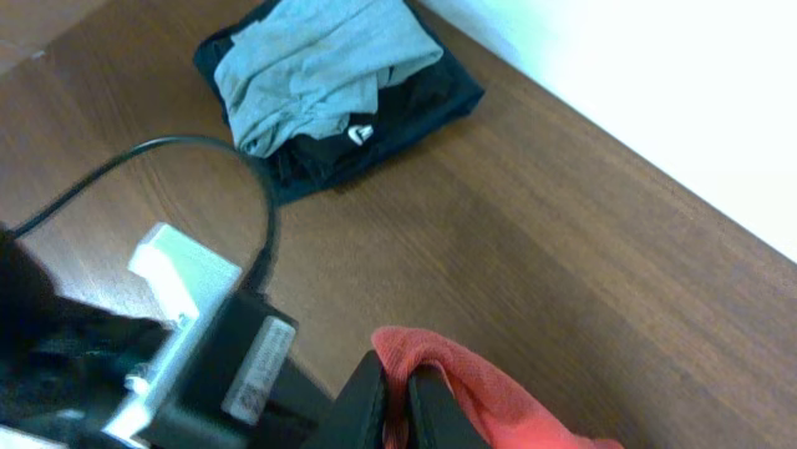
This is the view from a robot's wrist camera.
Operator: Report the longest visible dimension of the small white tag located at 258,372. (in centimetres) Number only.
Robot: 3.0
